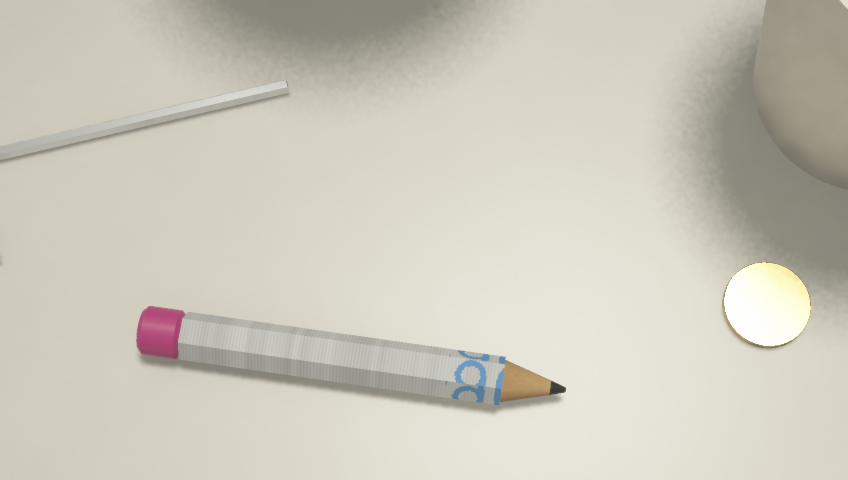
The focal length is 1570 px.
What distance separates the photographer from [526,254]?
346 millimetres

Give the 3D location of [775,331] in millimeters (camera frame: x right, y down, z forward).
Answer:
(76, 20, 338)

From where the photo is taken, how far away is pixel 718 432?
33.4 centimetres

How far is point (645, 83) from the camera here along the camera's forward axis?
1.171ft

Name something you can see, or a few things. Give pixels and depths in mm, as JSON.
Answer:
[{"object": "pencil", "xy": [337, 357], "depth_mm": 329}]

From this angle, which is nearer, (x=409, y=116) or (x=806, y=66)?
(x=806, y=66)

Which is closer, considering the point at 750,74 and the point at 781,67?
the point at 781,67

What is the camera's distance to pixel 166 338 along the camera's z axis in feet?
1.08

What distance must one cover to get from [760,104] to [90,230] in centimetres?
15.1

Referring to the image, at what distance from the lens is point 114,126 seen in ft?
1.16

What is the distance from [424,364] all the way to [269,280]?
0.135 ft

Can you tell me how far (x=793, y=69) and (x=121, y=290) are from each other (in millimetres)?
150

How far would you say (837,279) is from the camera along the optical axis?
0.34m

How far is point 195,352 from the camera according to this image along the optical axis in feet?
1.09

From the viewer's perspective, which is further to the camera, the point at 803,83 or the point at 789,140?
the point at 789,140

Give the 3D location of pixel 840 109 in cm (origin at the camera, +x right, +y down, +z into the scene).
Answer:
(8.0, -2.5, 30.3)

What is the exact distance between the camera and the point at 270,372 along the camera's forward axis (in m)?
0.33

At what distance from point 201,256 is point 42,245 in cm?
3.5
